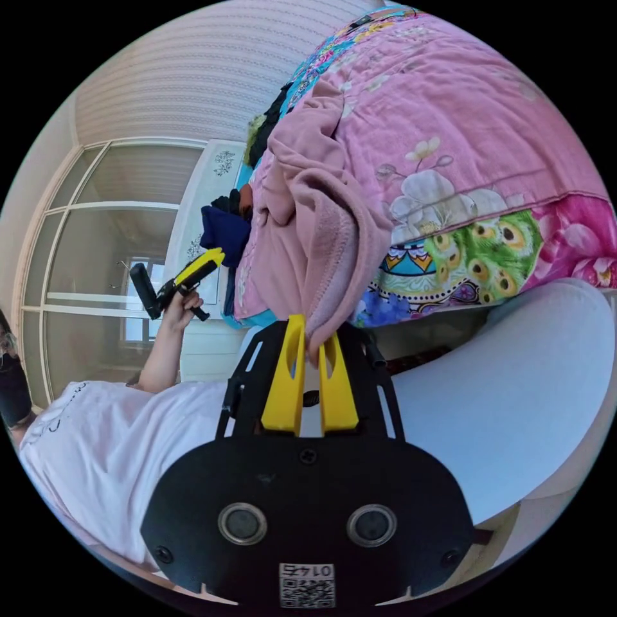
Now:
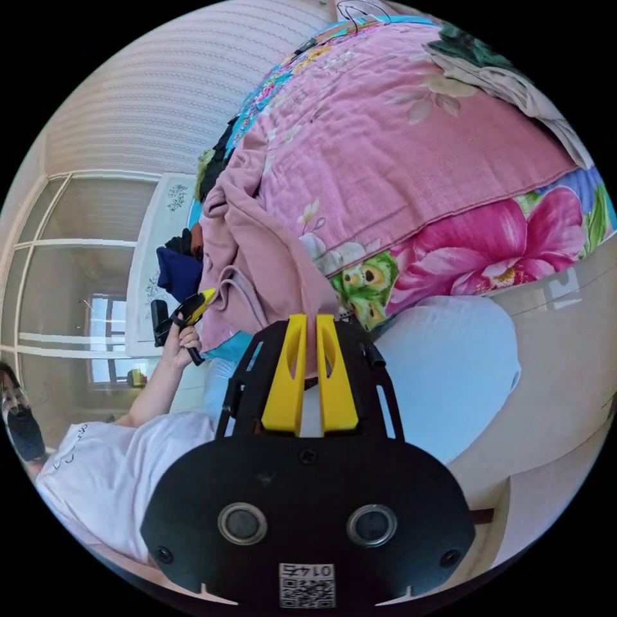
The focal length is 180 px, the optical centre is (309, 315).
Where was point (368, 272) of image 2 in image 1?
[506, 229]
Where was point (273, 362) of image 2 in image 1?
on the gripper
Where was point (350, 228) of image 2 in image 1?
[487, 173]
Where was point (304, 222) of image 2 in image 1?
[418, 158]
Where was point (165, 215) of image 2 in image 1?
[211, 179]
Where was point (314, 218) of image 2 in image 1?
[434, 154]
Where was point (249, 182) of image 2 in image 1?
[326, 122]
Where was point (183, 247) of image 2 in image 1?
[231, 206]
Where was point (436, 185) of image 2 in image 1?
moved
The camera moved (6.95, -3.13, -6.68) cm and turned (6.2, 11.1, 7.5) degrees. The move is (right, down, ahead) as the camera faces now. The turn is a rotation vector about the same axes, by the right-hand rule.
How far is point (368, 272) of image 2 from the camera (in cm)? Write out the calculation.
In image 1: (506, 229)
Lens distortion: too large to triangulate
Estimated depth ≈ 18.6 cm
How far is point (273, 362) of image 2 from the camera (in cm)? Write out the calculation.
In image 1: it moves with the camera, so can't triangulate
Estimated depth ≈ 8.3 cm
